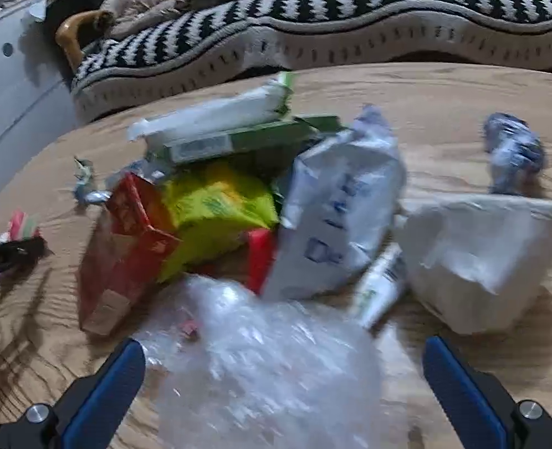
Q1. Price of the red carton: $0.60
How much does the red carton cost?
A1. The red carton costs $0.60.

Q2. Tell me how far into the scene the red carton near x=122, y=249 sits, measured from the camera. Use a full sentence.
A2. The z-distance from the camera to the red carton near x=122, y=249 is 16.9 centimetres.

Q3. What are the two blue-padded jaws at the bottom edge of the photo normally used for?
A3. They are used for gripping and picking up objects.

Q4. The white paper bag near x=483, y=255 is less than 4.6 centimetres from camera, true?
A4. No

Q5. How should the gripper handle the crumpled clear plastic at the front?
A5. Pinch a loose fold gently.

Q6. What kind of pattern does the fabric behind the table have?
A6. It has a bold black-and-white geometric pattern.

